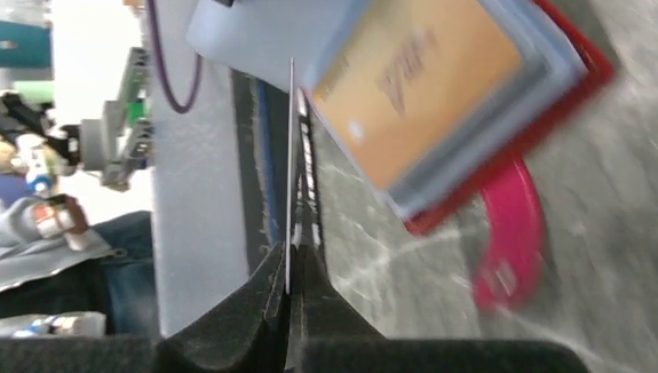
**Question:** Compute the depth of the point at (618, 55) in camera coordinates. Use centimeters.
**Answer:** 14 centimeters

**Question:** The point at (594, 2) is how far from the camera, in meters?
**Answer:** 0.15 meters

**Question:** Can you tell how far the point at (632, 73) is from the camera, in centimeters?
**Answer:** 14 centimeters

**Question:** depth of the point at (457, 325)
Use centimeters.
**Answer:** 20 centimeters

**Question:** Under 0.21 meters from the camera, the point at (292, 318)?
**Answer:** Yes

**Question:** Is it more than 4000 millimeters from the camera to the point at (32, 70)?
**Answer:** No

